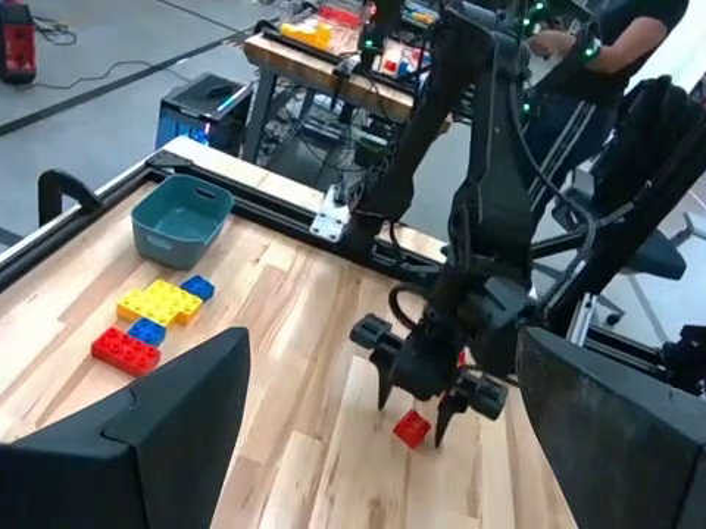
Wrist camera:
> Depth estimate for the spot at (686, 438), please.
Depth: 2.4 inches.
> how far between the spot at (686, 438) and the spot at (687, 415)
Close to 0.3 inches.
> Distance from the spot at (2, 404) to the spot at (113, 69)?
Straight line: 126.2 inches.
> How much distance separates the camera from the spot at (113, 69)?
It's 120.0 inches away.
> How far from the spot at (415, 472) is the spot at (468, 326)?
About 7.4 inches, straight-line.
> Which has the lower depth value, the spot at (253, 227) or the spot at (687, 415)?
That's the spot at (687, 415).
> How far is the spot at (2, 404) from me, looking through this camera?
Maybe 17.1 inches.
